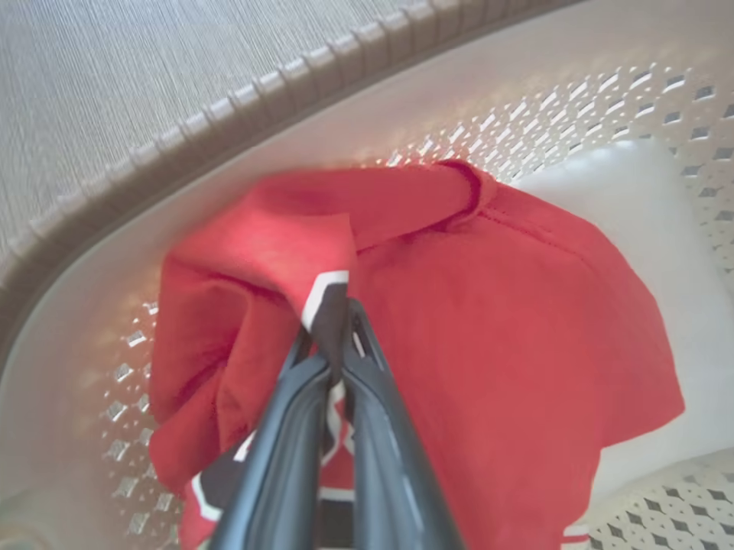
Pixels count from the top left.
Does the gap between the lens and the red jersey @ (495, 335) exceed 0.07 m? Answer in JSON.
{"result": true}

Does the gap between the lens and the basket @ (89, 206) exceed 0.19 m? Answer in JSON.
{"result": false}

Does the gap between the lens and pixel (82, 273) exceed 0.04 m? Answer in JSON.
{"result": true}

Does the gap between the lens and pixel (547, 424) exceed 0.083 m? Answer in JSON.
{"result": true}

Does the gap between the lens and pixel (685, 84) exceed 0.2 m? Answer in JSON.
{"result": false}

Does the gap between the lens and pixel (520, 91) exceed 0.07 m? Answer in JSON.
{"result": true}

